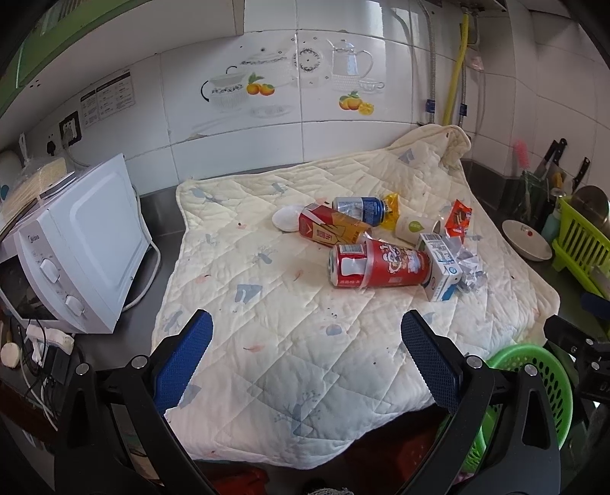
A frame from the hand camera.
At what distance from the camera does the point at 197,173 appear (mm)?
Estimated at 524 mm.
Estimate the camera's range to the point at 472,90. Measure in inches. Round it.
Maybe 20 in.
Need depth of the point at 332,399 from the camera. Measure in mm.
Close to 235 mm.
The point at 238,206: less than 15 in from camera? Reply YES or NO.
NO
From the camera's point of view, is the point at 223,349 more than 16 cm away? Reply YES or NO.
YES
